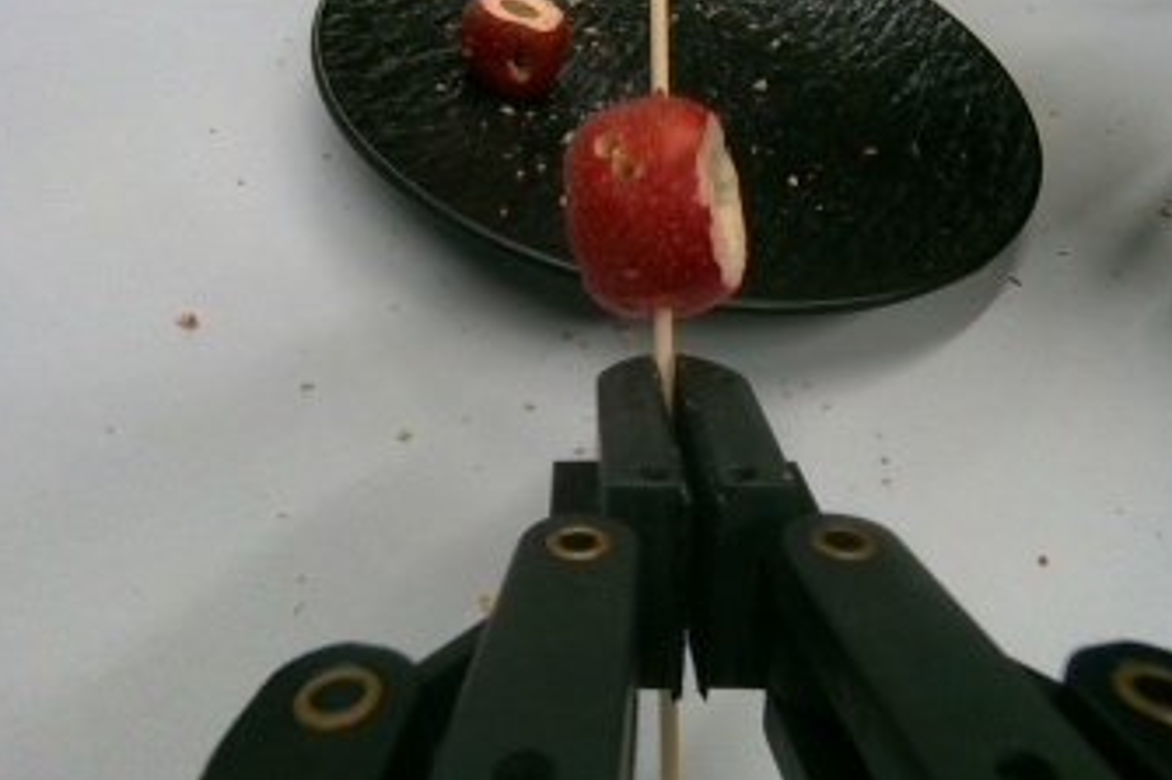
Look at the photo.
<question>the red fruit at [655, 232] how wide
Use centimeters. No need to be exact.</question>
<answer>2 centimeters</answer>
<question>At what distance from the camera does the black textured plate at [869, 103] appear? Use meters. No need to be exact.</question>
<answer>0.24 meters</answer>
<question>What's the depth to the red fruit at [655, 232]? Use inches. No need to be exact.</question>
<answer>3 inches</answer>
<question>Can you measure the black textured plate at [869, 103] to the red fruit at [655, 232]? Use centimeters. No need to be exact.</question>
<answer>19 centimeters</answer>
